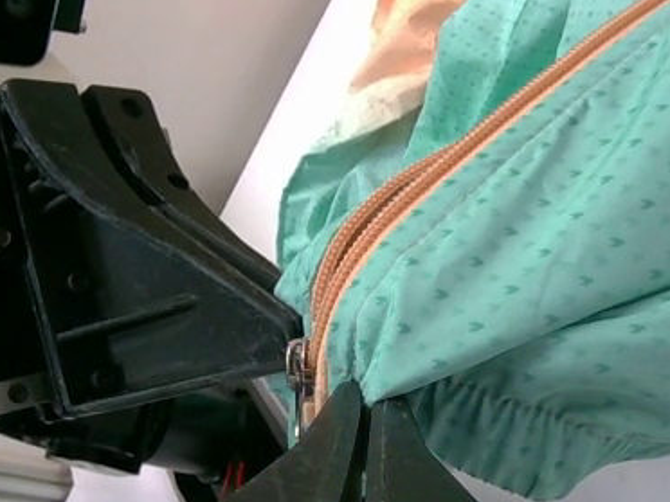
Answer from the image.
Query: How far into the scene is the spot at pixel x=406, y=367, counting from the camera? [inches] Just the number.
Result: 5.1
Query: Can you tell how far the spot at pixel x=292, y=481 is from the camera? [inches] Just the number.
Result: 3.6
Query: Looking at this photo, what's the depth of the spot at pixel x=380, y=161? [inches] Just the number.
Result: 17.7
